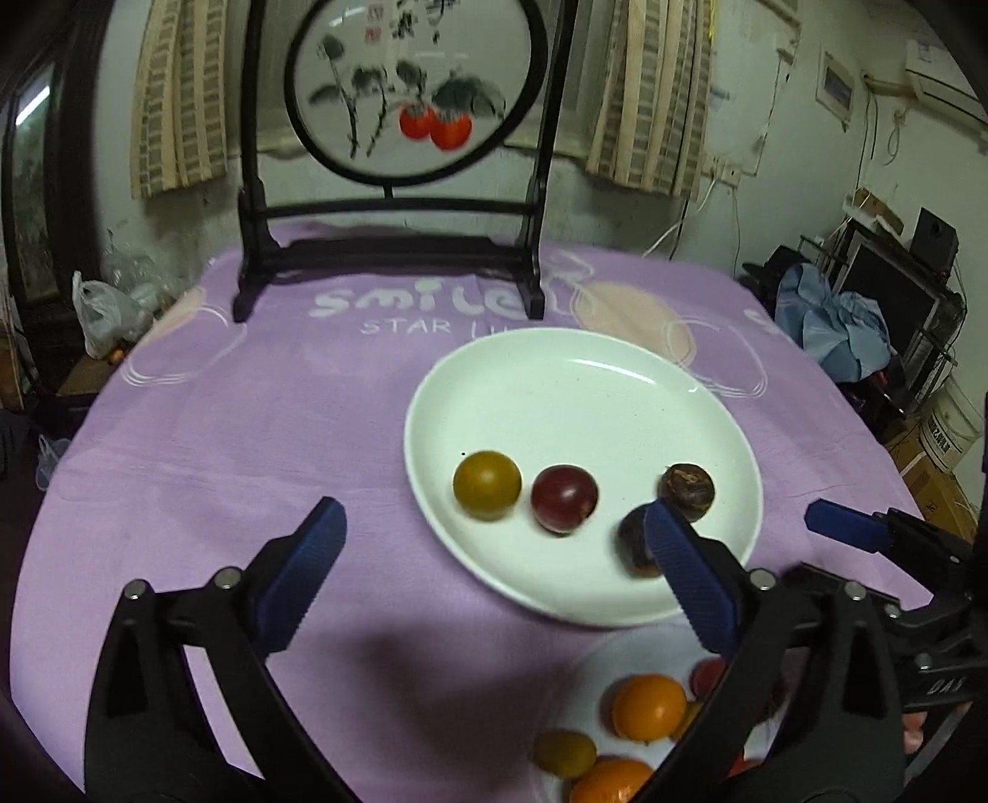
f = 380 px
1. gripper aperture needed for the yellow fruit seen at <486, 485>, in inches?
1.5 inches.
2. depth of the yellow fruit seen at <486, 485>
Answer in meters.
0.196 meters.
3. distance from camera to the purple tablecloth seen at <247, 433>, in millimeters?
237 millimeters.
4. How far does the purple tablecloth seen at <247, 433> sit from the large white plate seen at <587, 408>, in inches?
10.4 inches.
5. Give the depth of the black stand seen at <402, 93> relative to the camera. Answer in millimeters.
290 millimeters.
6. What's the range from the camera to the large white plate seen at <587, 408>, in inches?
11.9 inches.
